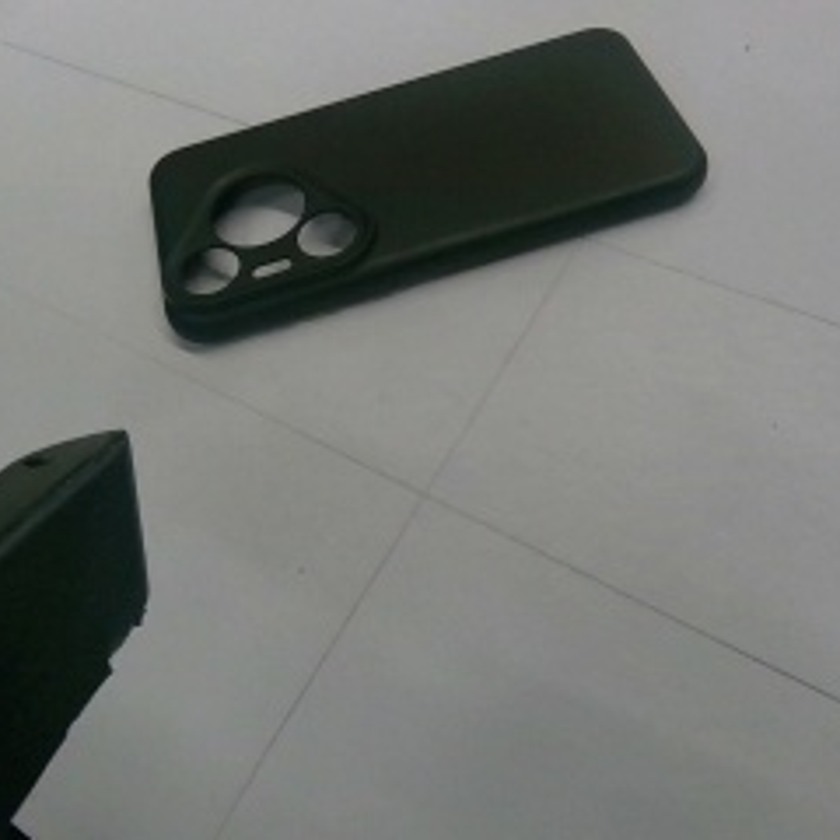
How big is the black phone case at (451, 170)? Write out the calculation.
Physical size ≈ 16.4 cm
Edges: (161, 256), (671, 105)
Size in pixels = sqrt((671 - 161)^2 + (256 - 105)^2) = 532 px
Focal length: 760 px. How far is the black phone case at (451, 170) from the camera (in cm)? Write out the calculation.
Distance from the camera = focal length * physical size / size in pixels = 760 * 16.4 / 532 = 23.4 cm
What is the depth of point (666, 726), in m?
0.161
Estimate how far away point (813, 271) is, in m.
0.211
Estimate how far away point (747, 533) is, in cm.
17.9
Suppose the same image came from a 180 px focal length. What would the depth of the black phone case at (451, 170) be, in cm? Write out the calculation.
Distance from the camera = focal length * physical size / size in pixels = 180 * 16.4 / 532 = 5.5 cm
